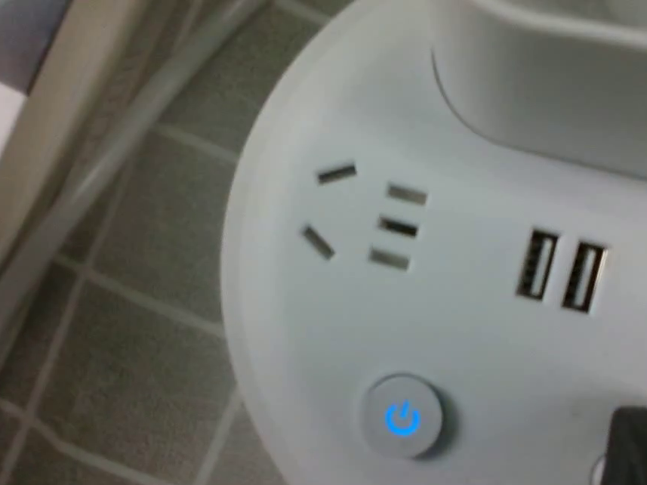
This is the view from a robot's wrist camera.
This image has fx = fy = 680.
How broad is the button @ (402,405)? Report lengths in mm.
15
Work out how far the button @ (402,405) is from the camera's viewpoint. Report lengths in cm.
12.7
